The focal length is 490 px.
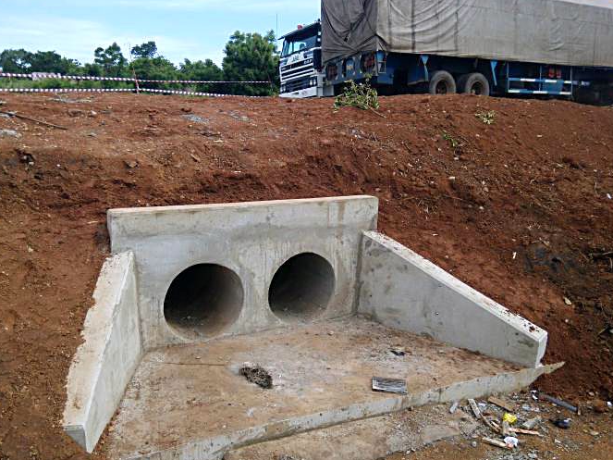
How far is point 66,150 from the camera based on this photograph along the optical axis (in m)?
6.37

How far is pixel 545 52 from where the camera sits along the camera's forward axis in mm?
16133

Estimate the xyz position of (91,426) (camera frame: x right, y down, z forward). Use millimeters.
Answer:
(-1636, 1488, 3682)

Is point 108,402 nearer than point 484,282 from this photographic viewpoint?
Yes

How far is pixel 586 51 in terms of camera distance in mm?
17213

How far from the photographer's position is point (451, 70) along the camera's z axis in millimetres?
14866

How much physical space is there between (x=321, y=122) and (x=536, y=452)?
6411 millimetres

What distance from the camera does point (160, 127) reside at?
8094 millimetres

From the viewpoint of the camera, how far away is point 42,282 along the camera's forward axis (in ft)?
15.2

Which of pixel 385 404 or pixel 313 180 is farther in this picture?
pixel 313 180

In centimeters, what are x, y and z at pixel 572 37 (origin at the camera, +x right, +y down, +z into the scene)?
(890, -643, 1674)

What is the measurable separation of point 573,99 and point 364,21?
31.8 feet

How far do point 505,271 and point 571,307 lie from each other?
0.91 meters

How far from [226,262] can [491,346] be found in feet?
11.0

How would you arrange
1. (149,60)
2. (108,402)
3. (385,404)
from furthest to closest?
(149,60) > (385,404) > (108,402)

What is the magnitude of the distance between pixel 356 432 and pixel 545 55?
15.6 m

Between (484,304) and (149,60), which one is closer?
(484,304)

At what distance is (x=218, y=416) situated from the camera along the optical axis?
14.7 feet

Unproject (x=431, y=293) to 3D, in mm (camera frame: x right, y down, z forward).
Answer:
(1589, 813, 6323)

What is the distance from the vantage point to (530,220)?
7.68 metres

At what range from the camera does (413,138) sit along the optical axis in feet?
29.6

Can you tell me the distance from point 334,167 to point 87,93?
21.7 ft

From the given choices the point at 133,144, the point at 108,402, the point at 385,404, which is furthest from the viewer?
the point at 133,144
